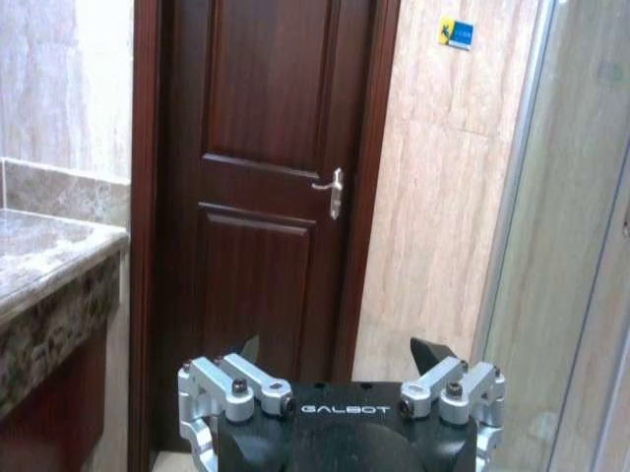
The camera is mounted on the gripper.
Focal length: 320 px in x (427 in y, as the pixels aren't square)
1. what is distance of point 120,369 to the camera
Roughly 1.109 metres.
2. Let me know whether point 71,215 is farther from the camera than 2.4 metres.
No.
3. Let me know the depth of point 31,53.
Roughly 0.951 metres.
